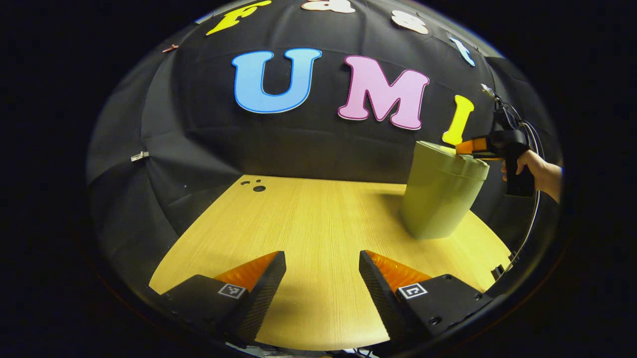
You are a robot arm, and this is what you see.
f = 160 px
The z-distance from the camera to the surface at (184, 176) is 563 millimetres.
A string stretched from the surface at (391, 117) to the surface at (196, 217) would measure 1048 millimetres.
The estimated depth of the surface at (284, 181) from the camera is 710 millimetres.
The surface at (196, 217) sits 633 millimetres from the camera.
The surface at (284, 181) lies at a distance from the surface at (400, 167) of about 534 millimetres.
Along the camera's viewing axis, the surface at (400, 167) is 653 millimetres out.
